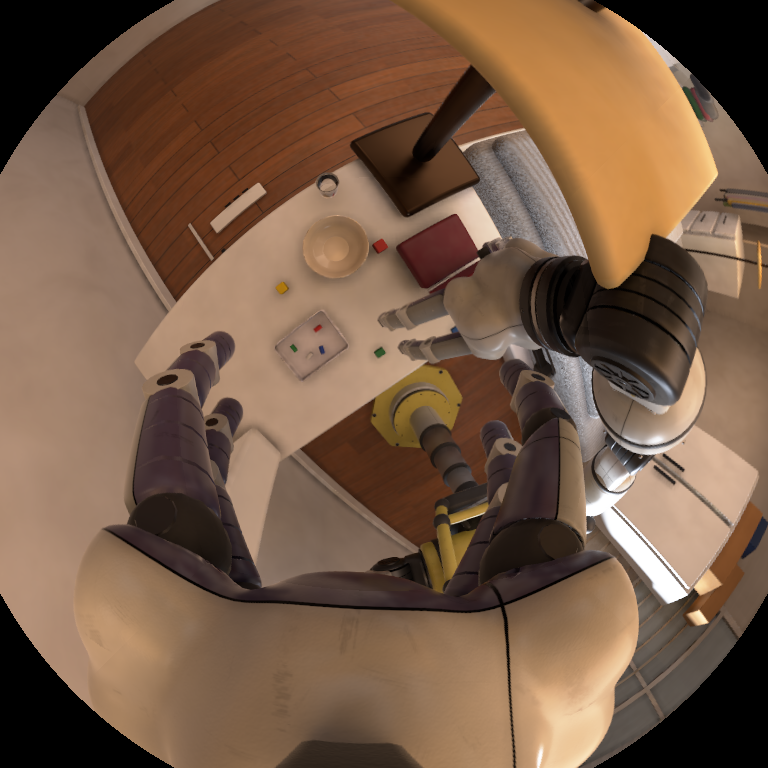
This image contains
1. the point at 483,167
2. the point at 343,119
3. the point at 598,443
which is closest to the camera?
the point at 483,167

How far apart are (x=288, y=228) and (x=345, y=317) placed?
0.272 meters

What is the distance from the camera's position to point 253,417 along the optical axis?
2.282ft

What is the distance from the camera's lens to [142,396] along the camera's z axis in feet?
2.336

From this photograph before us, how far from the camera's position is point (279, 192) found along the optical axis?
107.0 centimetres

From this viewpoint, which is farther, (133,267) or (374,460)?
(374,460)

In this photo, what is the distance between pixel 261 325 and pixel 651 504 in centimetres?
215.4

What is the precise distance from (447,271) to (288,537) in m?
1.231

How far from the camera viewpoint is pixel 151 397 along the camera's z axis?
3.14 inches

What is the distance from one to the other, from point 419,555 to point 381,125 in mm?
2006

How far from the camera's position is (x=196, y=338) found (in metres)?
0.585

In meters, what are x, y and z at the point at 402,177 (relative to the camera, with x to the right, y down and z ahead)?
(0.044, -0.495, 0.496)

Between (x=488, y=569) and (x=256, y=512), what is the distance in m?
0.587

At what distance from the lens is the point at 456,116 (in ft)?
0.875

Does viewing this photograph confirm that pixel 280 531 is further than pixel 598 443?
No

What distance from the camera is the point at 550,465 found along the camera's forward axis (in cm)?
7.3

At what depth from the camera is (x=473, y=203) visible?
570 millimetres

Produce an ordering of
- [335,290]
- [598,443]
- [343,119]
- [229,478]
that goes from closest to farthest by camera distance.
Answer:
[229,478]
[335,290]
[343,119]
[598,443]

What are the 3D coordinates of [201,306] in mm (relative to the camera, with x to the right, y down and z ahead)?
(-481, -204, 558)

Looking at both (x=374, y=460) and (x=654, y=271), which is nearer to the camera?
(x=654, y=271)

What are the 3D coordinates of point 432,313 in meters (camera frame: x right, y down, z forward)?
(0.057, -0.083, 0.299)

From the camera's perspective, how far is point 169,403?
77mm

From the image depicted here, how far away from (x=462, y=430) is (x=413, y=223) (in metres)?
1.508
